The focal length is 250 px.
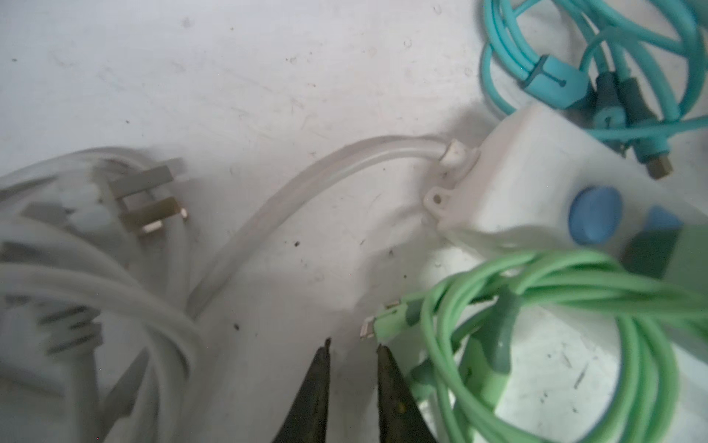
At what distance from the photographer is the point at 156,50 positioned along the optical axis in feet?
0.36

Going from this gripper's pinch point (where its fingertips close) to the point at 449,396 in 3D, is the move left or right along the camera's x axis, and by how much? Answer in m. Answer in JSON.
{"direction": "right", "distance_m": 0.030}

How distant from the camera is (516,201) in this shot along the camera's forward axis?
0.08 m

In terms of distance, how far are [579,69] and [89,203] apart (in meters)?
0.20

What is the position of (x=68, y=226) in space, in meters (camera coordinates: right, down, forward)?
(-0.082, 0.003, 0.071)

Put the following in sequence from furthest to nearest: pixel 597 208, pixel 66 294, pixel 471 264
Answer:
pixel 471 264, pixel 597 208, pixel 66 294

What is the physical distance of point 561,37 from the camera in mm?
127

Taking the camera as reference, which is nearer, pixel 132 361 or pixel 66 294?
pixel 66 294

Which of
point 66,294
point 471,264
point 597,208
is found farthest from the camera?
point 471,264

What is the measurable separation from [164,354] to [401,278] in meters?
0.08

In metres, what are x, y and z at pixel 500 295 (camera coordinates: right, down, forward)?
(0.043, 0.021, 0.072)

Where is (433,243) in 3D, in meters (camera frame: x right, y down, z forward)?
(0.035, 0.011, 0.107)

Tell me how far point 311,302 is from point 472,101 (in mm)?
112

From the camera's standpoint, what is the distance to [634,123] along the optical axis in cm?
10.0

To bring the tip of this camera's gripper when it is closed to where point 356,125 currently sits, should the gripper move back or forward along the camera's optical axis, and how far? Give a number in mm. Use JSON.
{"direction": "forward", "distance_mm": 18}

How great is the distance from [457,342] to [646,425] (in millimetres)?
47

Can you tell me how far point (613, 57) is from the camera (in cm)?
10.9

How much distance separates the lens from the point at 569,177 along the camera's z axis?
85 millimetres

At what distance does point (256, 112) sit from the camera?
0.11 m

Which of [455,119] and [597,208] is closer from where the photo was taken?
[597,208]

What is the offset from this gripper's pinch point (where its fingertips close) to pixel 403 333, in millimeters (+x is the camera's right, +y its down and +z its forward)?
(21, -7, 7)

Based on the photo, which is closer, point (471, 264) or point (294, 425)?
point (294, 425)

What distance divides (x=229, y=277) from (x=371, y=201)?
0.07m

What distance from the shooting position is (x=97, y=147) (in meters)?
0.10

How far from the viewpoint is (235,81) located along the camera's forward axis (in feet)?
0.36

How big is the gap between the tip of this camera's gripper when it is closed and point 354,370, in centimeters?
0.7

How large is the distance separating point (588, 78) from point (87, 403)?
22.0 centimetres
